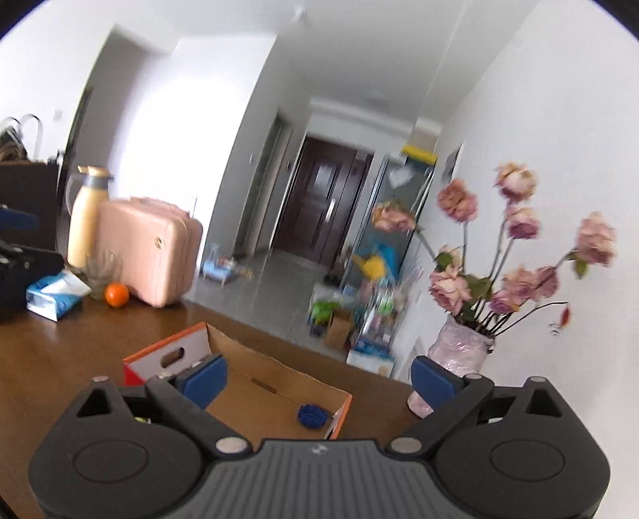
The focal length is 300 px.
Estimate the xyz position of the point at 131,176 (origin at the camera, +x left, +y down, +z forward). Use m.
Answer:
(2.205, -1.301, 2.762)

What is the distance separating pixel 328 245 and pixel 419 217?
83.29 inches

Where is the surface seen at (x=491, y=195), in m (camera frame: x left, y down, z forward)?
(-0.771, -0.424, 1.145)

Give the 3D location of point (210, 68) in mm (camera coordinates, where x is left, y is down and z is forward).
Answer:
(1178, -2341, 2354)

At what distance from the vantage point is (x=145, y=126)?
259.8cm

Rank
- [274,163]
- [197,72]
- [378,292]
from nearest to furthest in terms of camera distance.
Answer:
[378,292] < [197,72] < [274,163]

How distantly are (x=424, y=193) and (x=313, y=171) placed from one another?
231.3 cm

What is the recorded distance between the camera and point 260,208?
4.119 m

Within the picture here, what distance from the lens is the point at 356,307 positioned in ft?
8.911

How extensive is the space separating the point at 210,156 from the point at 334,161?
2.419 meters

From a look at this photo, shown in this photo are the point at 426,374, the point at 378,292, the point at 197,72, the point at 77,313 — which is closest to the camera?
the point at 426,374

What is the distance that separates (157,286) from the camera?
25.21 inches

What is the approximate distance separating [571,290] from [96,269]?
1.142 metres

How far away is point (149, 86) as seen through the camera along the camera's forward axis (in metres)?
2.471

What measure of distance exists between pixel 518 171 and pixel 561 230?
0.369m

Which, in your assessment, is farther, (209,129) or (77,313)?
(209,129)

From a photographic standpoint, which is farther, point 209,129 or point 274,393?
point 209,129

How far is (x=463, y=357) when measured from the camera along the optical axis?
53.9cm

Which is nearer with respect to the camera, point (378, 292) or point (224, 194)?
point (378, 292)

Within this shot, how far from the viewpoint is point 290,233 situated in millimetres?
4856

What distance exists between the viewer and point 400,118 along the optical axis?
3661 millimetres

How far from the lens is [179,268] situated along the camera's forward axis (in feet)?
2.177

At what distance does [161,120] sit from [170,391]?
3567 mm
